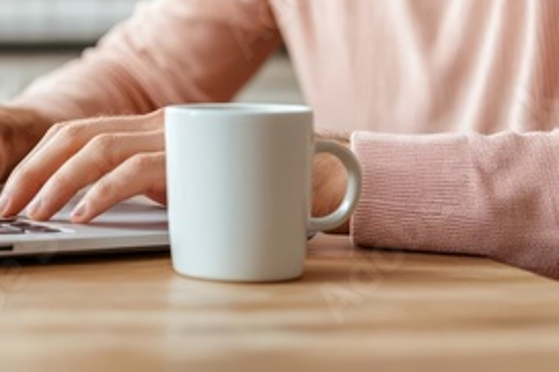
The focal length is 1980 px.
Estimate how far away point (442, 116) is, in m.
1.666
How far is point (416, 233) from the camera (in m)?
1.152
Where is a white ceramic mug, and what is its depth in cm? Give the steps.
Location: (245, 190)
Edge pixels: (239, 280), (253, 105)
Apparent span = sqrt((253 - 239)^2 + (280 - 105)^2) = 176 px
True span ≈ 9.3 cm
Depth = focal length * true span / apparent span = 1980 * 9.3 / 176 = 104.6 cm
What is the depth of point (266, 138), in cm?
104.7
